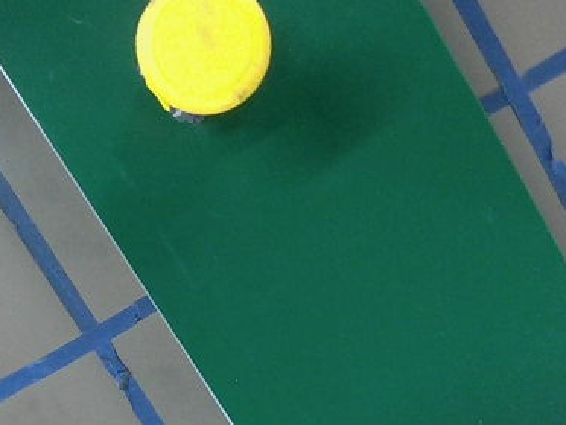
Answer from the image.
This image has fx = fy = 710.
the point at column 370, row 113 depth from viewpoint = 28.0cm
distance from camera to the point at column 154, row 261 = 27.7cm
camera-to-point at column 365, row 360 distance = 29.1cm
viewer distance to the point at column 545, row 404 = 29.9cm
the point at column 545, row 290 camera depth = 29.3cm
d(the point at column 530, row 267, the point at column 545, row 290) = 1.1cm
range the point at column 370, row 113 to the point at column 545, row 404 = 14.0cm
range to the point at column 467, row 341 = 29.4cm
